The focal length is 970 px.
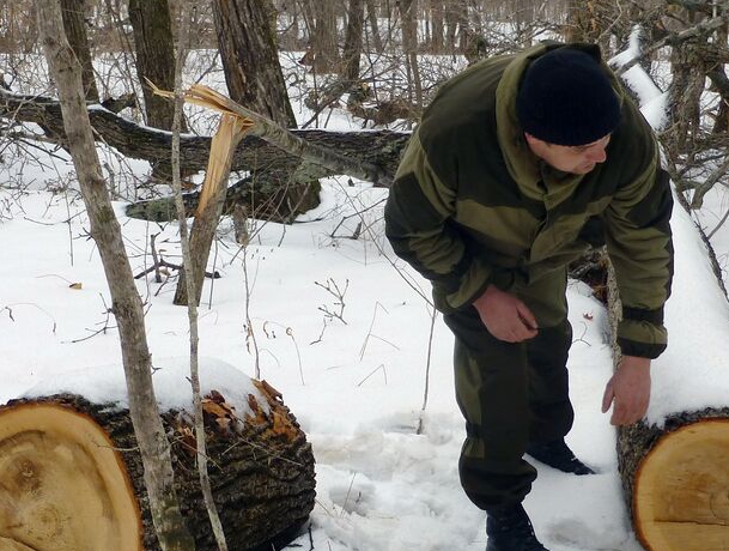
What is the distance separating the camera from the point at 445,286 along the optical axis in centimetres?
269

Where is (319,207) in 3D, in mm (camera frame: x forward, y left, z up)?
(6787, 328, 473)

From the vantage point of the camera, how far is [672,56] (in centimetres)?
612

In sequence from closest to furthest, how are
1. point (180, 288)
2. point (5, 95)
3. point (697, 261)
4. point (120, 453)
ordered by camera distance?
point (120, 453) → point (697, 261) → point (180, 288) → point (5, 95)

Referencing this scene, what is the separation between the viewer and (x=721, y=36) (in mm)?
6108

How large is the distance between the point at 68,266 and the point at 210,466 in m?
3.58

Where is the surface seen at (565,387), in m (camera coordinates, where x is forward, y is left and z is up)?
(3.18, -0.64, -0.36)

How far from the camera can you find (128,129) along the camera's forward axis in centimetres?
548

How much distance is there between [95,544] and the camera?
2.34 metres

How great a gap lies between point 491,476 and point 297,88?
7.27 meters

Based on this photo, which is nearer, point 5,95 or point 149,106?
point 5,95

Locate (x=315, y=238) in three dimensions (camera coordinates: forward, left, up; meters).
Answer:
(6.33, 0.33, 0.24)

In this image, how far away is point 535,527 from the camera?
2985mm

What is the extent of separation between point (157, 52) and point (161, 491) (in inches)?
251

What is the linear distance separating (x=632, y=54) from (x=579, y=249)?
9.95 feet

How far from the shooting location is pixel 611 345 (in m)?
3.88

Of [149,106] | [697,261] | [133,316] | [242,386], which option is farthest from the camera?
[149,106]

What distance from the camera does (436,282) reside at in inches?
106

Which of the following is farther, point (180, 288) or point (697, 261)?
point (180, 288)

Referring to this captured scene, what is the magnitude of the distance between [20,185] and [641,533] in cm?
631

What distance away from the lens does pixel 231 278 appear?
5498 mm

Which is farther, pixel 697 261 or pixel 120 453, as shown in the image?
pixel 697 261

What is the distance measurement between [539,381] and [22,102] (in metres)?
3.93
